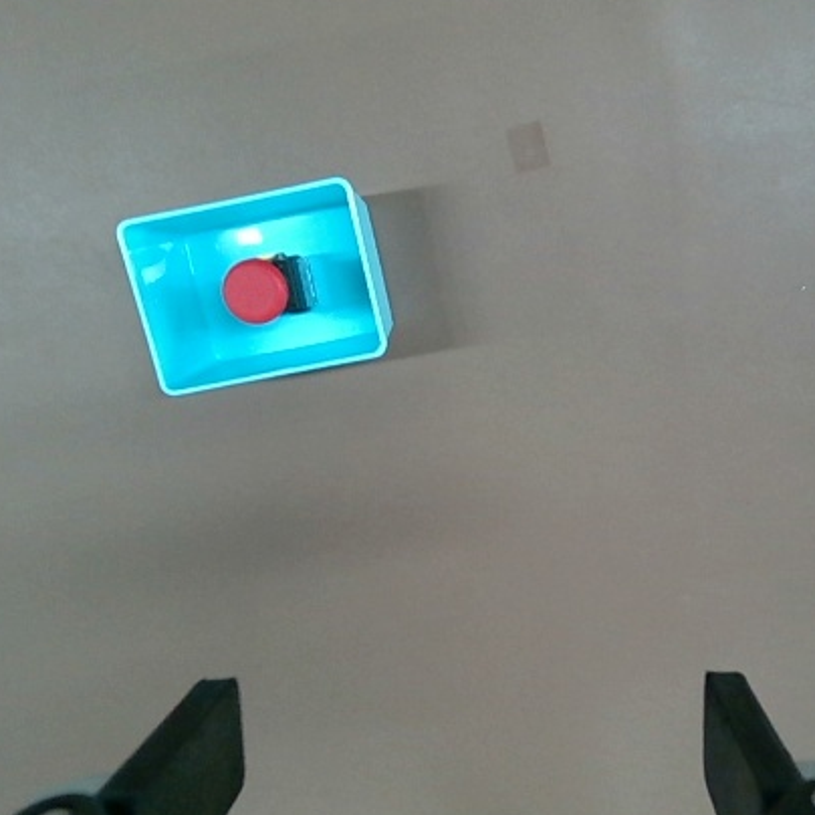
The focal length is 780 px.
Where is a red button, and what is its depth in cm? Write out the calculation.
Location: (259, 293)
Edges: (231, 268), (279, 315)
Size in the image = √((279 - 231)² + (315 - 268)²) = 67 px
Physical size ≈ 3.9 cm
Depth = focal length × physical size / size in the image = 780 × 3.9 / 67 = 45.4 cm
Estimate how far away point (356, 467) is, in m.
0.565
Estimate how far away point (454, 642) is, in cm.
59.2
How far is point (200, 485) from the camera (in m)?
0.567
